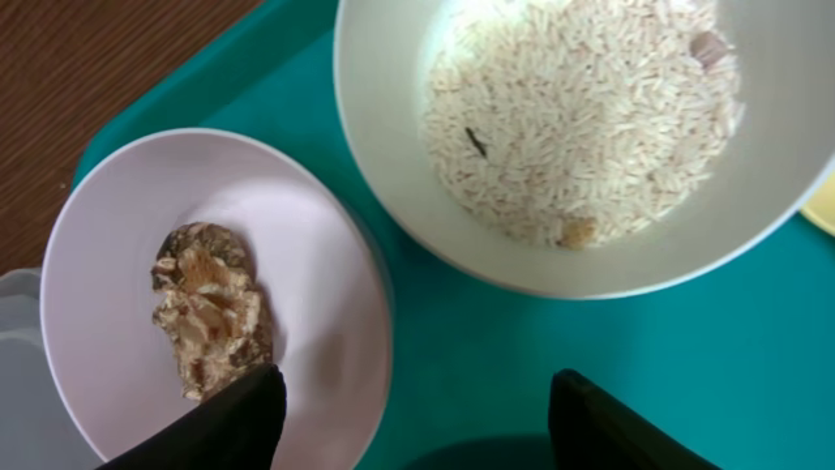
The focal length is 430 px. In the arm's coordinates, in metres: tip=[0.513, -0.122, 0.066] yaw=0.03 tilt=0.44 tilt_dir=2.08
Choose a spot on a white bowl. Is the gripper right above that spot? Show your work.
White bowl: pixel (111, 340)
Spot straight below the gripper: (453, 314)
Error right in the picture: about -0.118 m
Error up in the picture: about -0.008 m
Picture right, in the arm's axes = (cos(yaw), sin(yaw)) = (cos(0.03), sin(0.03)) = (1.000, 0.030)
Picture up, in the arm's axes = (-sin(yaw), cos(yaw)) = (-0.030, 1.000)
Move = error right * picture right + error up * picture up = -0.118 * (1.000, 0.030) + (-0.008) * (-0.030, 1.000) = (-0.118, -0.012) m
New position = tip + move = (0.513, -0.122) + (-0.118, -0.012) = (0.395, -0.134) m
Length of the move = sqrt((-0.118)^2 + (-0.012)^2) = 0.119 m
Lined up (within 0.02 m)? 0.119 >= 0.02, so no
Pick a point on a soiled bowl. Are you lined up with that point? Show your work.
Soiled bowl: pixel (773, 167)
Spot straight below the gripper: (453, 314)
Error right in the picture: about 0.083 m
Error up in the picture: about 0.051 m
Picture right, in the arm's axes = (cos(yaw), sin(yaw)) = (cos(0.03), sin(0.03)) = (1.000, 0.030)
Picture up, in the arm's axes = (-sin(yaw), cos(yaw)) = (-0.030, 1.000)
Move = error right * picture right + error up * picture up = 0.083 * (1.000, 0.030) + 0.051 * (-0.030, 1.000) = (0.081, 0.053) m
New position = tip + move = (0.513, -0.122) + (0.081, 0.053) = (0.594, -0.069) m
Length of the move = sqrt(0.081^2 + 0.053^2) = 0.097 m
Lined up (within 0.02 m)? 0.097 >= 0.02, so no
